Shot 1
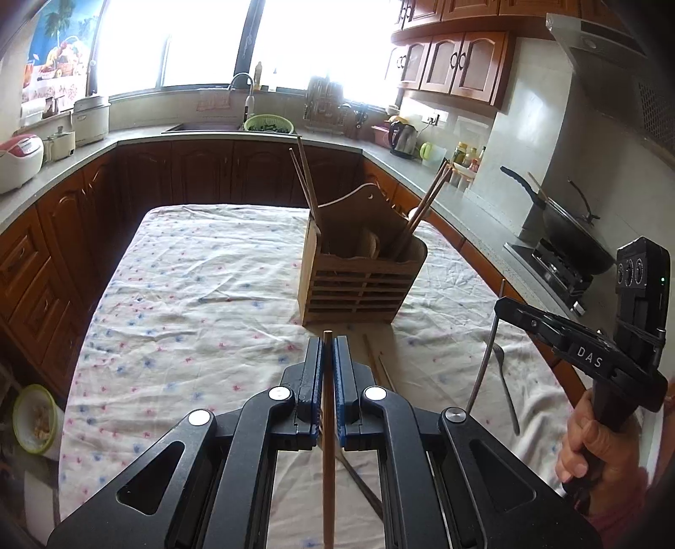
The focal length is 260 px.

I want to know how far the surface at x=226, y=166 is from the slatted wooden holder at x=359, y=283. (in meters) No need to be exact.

Estimated: 1.24 meters.

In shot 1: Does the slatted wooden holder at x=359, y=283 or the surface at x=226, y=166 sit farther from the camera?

The surface at x=226, y=166 is the farther one.

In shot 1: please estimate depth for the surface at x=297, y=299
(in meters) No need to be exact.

It's roughly 0.39 meters from the lens.

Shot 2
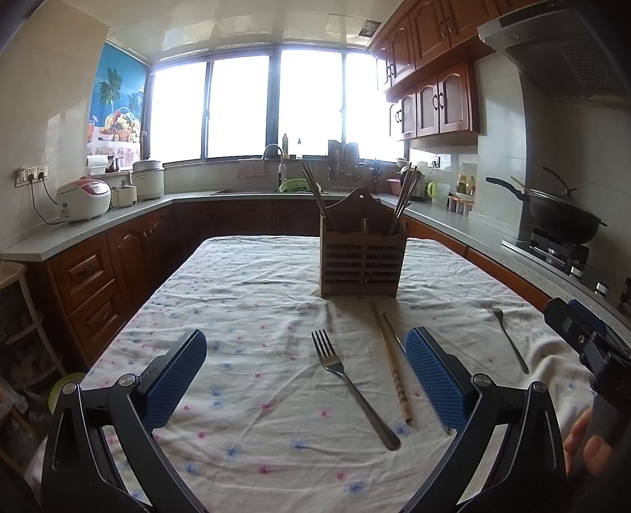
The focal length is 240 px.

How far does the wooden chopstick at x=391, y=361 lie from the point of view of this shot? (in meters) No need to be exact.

Maybe 0.26 meters.

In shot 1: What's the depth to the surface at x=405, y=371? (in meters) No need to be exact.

The surface at x=405, y=371 sits about 0.32 meters away.

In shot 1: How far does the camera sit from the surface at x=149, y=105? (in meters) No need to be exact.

Roughly 1.26 meters.

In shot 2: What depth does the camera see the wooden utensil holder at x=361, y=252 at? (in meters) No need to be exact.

It's about 0.39 meters away.

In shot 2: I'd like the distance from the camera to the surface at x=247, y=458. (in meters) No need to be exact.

It's 0.15 meters away.

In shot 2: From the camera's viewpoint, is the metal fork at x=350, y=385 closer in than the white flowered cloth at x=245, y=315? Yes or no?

yes

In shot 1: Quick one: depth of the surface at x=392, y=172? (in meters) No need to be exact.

Close to 1.07 meters.

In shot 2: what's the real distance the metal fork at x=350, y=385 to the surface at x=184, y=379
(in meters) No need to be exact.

About 0.20 meters, straight-line.

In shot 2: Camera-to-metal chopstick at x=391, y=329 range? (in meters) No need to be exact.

Approximately 0.33 meters.

